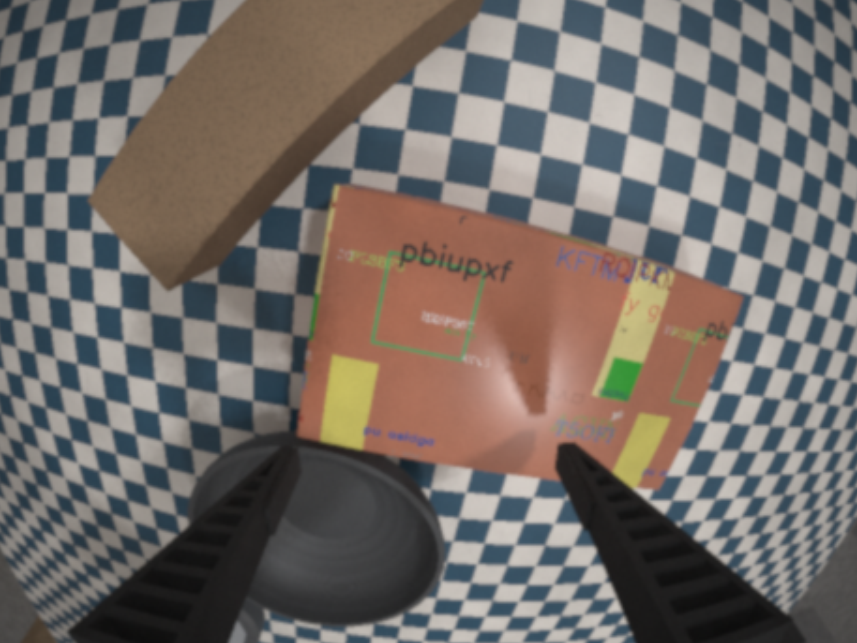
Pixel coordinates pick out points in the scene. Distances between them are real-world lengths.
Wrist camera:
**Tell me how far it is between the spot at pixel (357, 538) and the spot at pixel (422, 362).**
Around 13.6 centimetres

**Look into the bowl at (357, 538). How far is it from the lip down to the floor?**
Around 3.8 centimetres

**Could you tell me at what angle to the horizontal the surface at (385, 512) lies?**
Around 26°

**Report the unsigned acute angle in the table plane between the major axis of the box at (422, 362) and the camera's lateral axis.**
Around 13°

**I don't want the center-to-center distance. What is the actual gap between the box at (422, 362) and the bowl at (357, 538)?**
Around 0.5 centimetres

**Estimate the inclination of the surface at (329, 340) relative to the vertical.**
Around 90°

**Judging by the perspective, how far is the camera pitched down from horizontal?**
Around 72°

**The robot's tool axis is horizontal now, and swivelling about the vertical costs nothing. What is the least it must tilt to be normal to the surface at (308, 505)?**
Around 90°

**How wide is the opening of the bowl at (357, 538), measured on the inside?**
Around 11.9 centimetres

